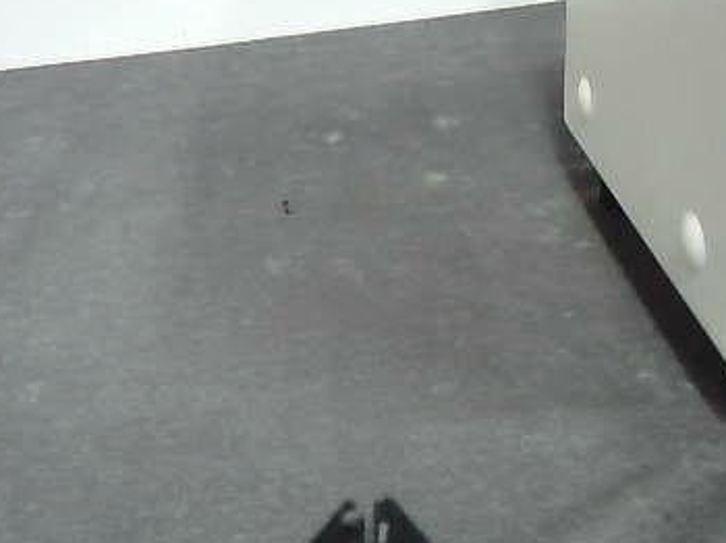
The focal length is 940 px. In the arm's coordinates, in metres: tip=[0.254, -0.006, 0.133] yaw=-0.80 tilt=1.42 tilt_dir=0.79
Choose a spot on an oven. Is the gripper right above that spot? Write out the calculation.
Oven: at (687, 56)
Going straight down, the gripper lands: below the image
Offset right in the image: about 0.096 m
Offset up in the image: about 0.177 m
Image right, in the arm's axes = (cos(yaw), sin(yaw)) = (cos(-0.80), sin(-0.80)) = (0.697, -0.717)
Image up, in the arm's axes = (-sin(yaw), cos(yaw)) = (0.717, 0.697)
Move = offset right * image right + offset up * image up = 0.096 * (0.697, -0.717) + 0.177 * (0.717, 0.697) = (0.194, 0.055) m
Target = tip + move = (0.254, -0.006) + (0.194, 0.055) = (0.448, 0.049) m
Length of the move = sqrt(0.194^2 + 0.055^2) = 0.202 m
Lined up (within 0.02 m)? 0.202 >= 0.02, so no
